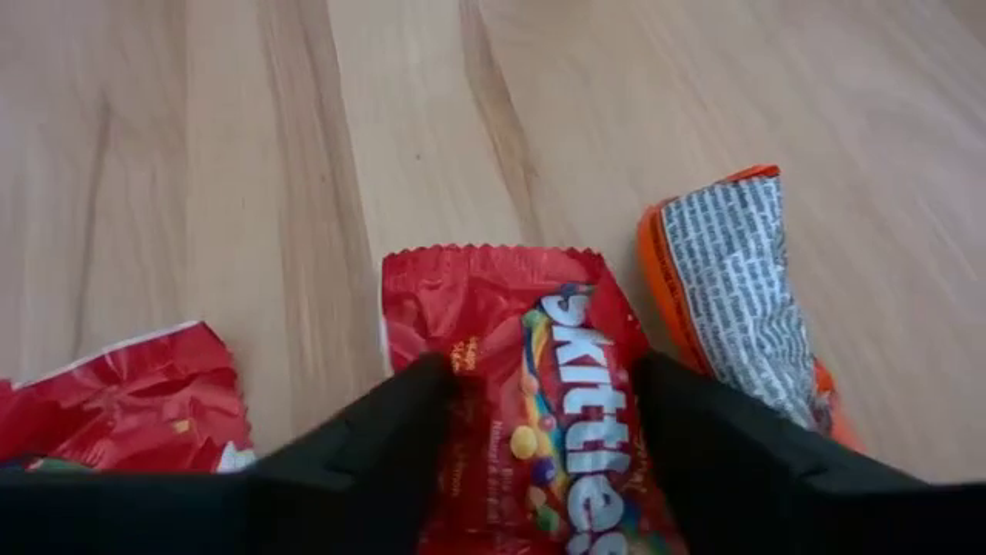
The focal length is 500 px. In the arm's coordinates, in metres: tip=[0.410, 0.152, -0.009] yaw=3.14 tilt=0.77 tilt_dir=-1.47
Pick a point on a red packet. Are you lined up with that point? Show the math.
Red packet: pixel (509, 310)
Going straight down, the gripper lands at: (545, 364)
Gap right in the picture ≈ -0.007 m
Gap up in the picture ≈ 0.007 m
Picture right, in the arm's axes = (cos(yaw), sin(yaw)) = (cos(3.14), sin(3.14)) = (-1.000, 0.002)
Picture up, in the arm's axes = (-sin(yaw), cos(yaw)) = (-0.002, -1.000)
Move = gap right × picture right + gap up × picture up = -0.007 × (-1.000, 0.002) + 0.007 × (-0.002, -1.000) = (0.007, -0.007) m
New position = tip + move = (0.410, 0.152) + (0.007, -0.007) = (0.417, 0.145) m
Length of the move = √(0.007² + (-0.007)²) = 0.010 m
Lined up (within 0.02 m)? 0.010 < 0.02, so yes
